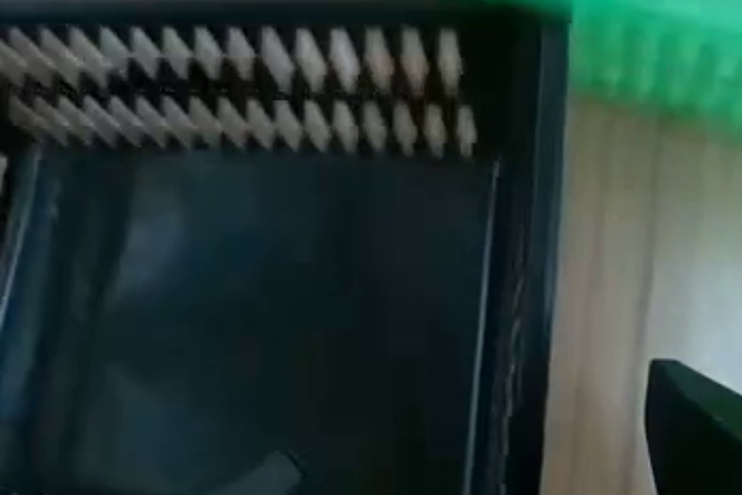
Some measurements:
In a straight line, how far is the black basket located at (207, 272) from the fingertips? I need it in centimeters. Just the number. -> 10
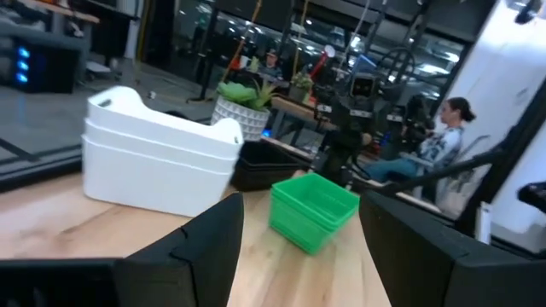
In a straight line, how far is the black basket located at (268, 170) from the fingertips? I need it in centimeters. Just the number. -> 43
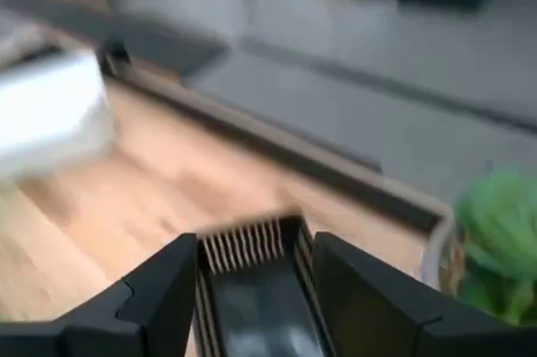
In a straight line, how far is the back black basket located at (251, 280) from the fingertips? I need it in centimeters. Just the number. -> 25
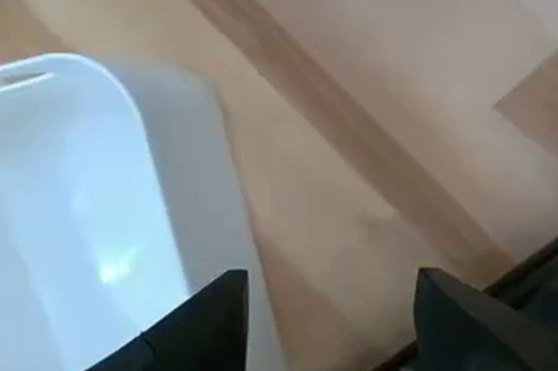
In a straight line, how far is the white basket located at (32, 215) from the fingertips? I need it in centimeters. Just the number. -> 22
